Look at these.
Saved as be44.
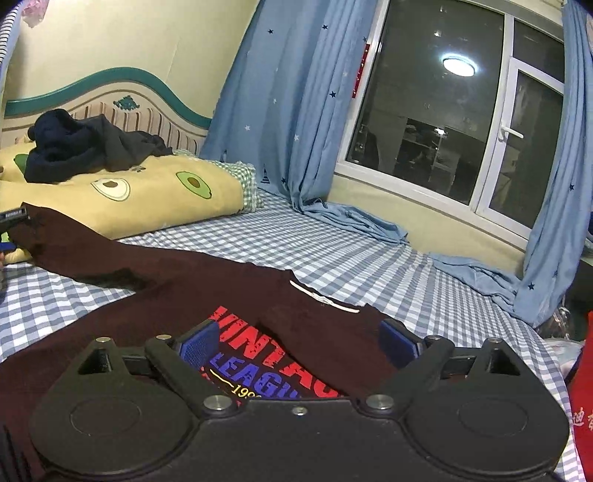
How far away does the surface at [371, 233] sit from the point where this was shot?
127.2 cm
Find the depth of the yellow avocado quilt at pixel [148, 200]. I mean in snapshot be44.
66.6 cm
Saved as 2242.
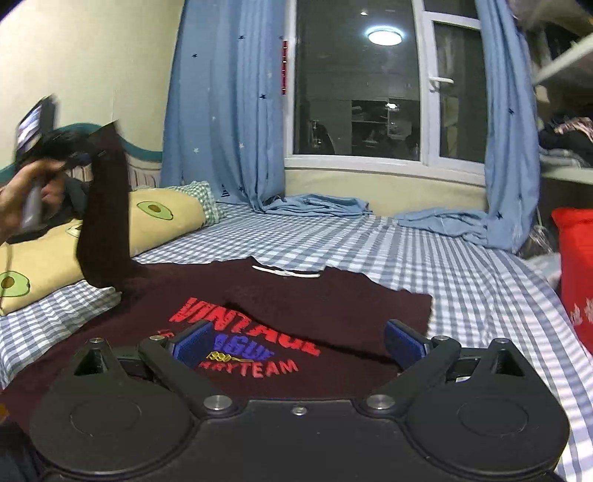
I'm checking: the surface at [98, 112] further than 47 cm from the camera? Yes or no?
yes
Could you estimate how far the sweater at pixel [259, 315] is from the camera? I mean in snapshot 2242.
47.3 cm
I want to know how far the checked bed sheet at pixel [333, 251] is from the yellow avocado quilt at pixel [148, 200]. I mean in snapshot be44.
61.2 cm
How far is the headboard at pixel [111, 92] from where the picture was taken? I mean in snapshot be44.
94.3 cm
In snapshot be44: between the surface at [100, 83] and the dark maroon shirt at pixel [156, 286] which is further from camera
the surface at [100, 83]
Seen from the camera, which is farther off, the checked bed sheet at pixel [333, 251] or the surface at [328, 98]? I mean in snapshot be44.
the surface at [328, 98]
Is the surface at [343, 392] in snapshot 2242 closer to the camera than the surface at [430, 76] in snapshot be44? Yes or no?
yes
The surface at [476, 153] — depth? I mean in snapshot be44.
117.9 cm
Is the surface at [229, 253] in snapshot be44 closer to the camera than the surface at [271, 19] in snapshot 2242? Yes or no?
yes
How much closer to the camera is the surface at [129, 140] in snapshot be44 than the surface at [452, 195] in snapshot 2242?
43.1 cm
